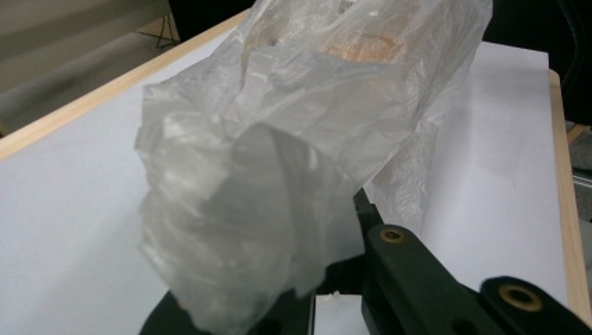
How far is the spot at pixel (69, 170) from the spot at pixel (158, 42) (millimeters)?
Around 2052 mm.
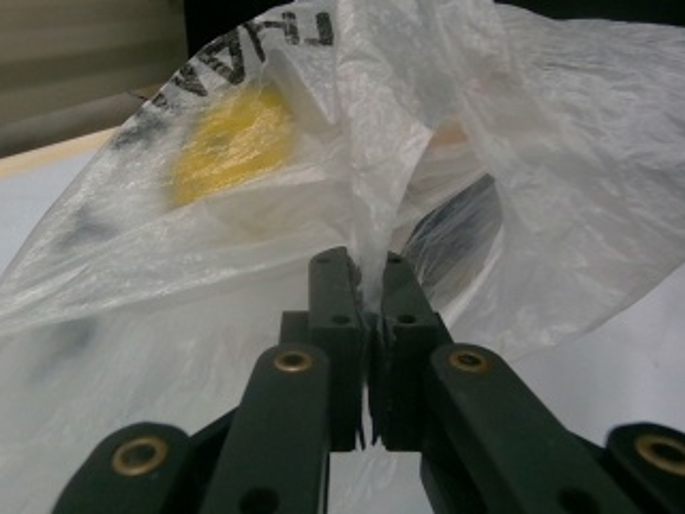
How far is the spot at pixel (677, 461) from the spot at pixel (58, 41) (millimeters)?
Around 1794 mm.
